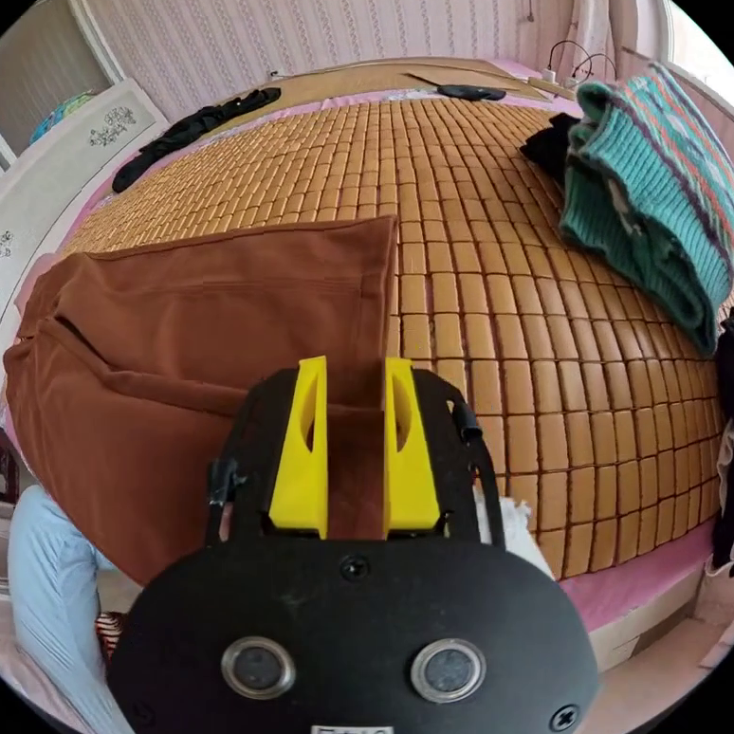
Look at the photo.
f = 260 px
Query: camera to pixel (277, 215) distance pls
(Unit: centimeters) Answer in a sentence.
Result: The estimated depth of pixel (277, 215) from the camera is 27.1 centimeters.
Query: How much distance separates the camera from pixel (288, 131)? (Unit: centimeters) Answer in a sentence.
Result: Looking through the camera, pixel (288, 131) is about 39.9 centimeters away.
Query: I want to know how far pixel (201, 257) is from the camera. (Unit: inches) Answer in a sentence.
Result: Relative to the camera, pixel (201, 257) sits at a depth of 9.7 inches.
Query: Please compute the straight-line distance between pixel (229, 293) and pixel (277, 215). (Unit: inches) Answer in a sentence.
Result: The straight-line distance between pixel (229, 293) and pixel (277, 215) is 4.9 inches.
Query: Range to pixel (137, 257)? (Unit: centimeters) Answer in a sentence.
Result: Pixel (137, 257) is at a depth of 28.0 centimeters.
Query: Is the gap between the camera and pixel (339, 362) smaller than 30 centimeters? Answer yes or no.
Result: Yes
